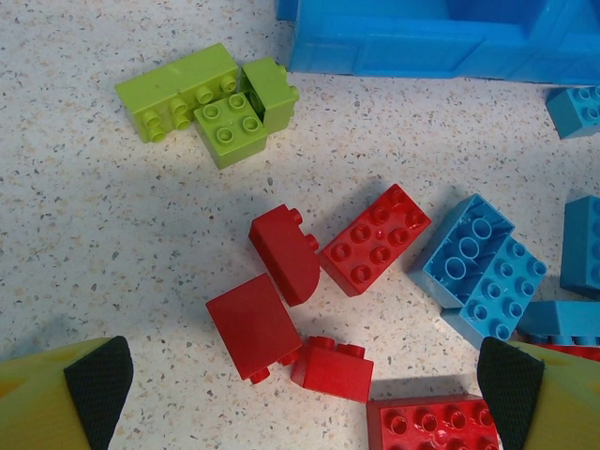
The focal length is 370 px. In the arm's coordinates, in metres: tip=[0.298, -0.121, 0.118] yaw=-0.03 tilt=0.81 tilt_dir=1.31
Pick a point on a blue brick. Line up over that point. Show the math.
Blue brick: at (574, 108)
Spot straight below the gripper: (267, 350)
Error right in the image: about 0.221 m
Error up in the image: about 0.166 m
Image right, in the arm's axes = (cos(yaw), sin(yaw)) = (cos(-0.03), sin(-0.03)) = (1.000, -0.030)
Image up, in the arm's axes = (-sin(yaw), cos(yaw)) = (0.030, 1.000)
Move = error right * image right + error up * image up = 0.221 * (1.000, -0.030) + 0.166 * (0.030, 1.000) = (0.226, 0.159) m
Goal = tip + move = (0.298, -0.121) + (0.226, 0.159) = (0.524, 0.038) m
Length of the move = sqrt(0.226^2 + 0.159^2) = 0.276 m
Lined up before moving (within 0.02 m)? 0.276 >= 0.02, so no
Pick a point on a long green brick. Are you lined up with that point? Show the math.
Long green brick: at (161, 98)
Spot straight below the gripper: (267, 350)
Error right in the image: about -0.060 m
Error up in the image: about 0.123 m
Image right, in the arm's axes = (cos(yaw), sin(yaw)) = (cos(-0.03), sin(-0.03)) = (1.000, -0.030)
Image up, in the arm's axes = (-sin(yaw), cos(yaw)) = (0.030, 1.000)
Move = error right * image right + error up * image up = -0.060 * (1.000, -0.030) + 0.123 * (0.030, 1.000) = (-0.056, 0.125) m
Goal = tip + move = (0.298, -0.121) + (-0.056, 0.125) = (0.242, 0.004) m
Length of the move = sqrt((-0.056)^2 + 0.125^2) = 0.137 m
Lined up (within 0.02 m)? 0.137 >= 0.02, so no
